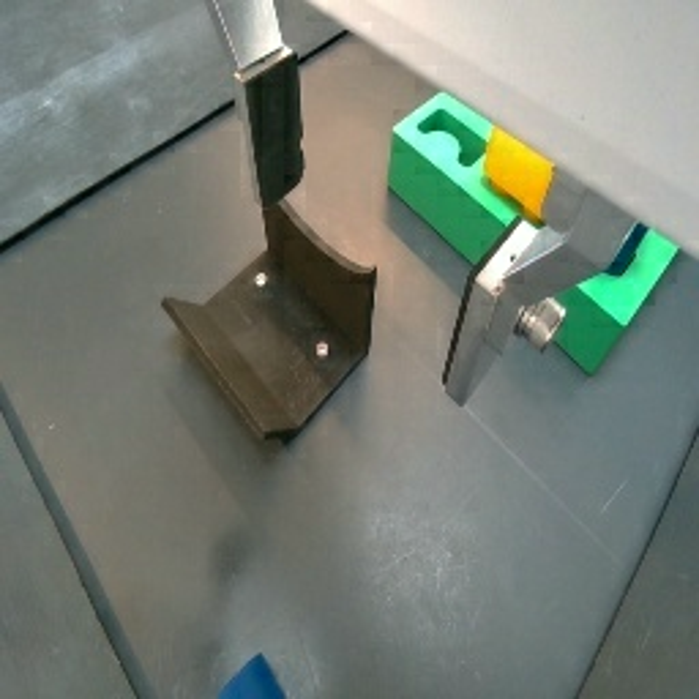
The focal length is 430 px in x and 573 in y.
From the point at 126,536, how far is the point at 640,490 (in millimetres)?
352

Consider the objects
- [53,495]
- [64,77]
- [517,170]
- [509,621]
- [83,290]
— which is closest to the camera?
[509,621]

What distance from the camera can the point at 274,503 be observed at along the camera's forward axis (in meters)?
0.289

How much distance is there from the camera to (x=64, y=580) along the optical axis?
0.826 ft

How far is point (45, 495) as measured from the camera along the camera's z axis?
289 millimetres

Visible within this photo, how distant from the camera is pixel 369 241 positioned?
1.304 ft

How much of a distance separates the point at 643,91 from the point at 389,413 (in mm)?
271

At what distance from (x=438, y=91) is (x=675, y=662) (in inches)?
18.10

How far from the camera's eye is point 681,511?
27.6 cm

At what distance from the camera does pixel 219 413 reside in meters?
0.318

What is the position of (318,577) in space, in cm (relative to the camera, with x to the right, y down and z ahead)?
(-1.5, 10.9, 27.0)

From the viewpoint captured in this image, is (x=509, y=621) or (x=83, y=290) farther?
(x=83, y=290)

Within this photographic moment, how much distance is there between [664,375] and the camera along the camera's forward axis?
0.338 m

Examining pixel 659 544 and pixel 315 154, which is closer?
pixel 659 544

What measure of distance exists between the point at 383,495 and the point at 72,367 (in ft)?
0.832

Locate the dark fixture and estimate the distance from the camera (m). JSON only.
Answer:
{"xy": [274, 342], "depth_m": 0.338}

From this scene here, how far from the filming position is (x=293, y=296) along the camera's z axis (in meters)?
0.359

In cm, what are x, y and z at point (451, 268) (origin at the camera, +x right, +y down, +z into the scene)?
(10.0, -5.5, 38.5)

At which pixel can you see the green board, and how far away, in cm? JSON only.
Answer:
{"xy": [438, 178], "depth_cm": 37.4}
